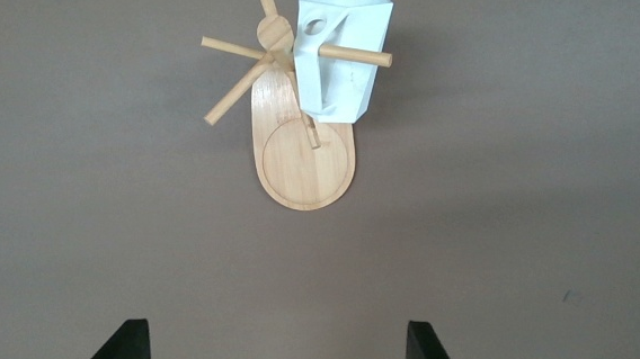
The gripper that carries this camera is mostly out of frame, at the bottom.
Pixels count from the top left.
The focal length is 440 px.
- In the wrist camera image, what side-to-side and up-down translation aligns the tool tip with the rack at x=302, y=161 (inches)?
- right by 0.2 inches, then up by 2.1 inches
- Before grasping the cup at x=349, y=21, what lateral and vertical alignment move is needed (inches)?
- right by 1.7 inches, then up by 6.8 inches
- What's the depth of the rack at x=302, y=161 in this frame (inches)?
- approx. 23.8 inches
